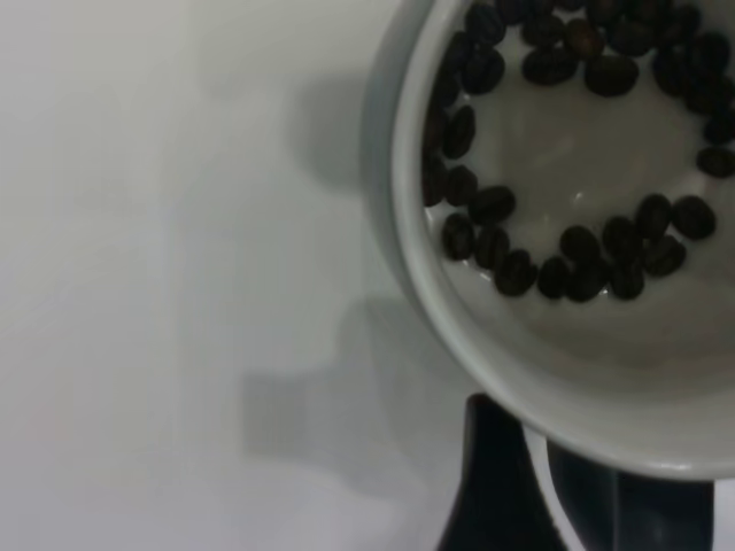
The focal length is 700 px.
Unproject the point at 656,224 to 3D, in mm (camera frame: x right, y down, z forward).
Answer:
(76, -16, 192)

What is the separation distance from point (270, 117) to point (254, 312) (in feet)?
0.189

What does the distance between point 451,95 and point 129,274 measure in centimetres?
10.8

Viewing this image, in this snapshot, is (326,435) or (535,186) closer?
(535,186)

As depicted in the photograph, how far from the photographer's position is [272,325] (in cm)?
21.2

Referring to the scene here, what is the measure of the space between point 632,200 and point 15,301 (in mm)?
184

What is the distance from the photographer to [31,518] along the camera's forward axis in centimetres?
23.2

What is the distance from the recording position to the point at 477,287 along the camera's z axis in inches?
7.78

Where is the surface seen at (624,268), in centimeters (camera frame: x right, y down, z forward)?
(6.8, -0.4, 19.4)

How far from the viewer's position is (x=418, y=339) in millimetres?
210

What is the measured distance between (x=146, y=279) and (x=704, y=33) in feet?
0.551

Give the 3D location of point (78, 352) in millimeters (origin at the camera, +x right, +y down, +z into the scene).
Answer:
(-92, 21, 220)

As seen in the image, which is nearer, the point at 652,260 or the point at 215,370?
the point at 652,260

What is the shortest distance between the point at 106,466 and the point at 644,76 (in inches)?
7.76

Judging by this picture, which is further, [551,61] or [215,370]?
[215,370]

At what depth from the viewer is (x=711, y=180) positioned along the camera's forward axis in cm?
19.1

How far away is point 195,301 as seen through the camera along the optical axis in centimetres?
21.2

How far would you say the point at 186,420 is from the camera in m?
0.220

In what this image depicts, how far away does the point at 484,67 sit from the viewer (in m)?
0.185

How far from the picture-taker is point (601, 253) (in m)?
0.196

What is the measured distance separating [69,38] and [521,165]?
0.433 feet
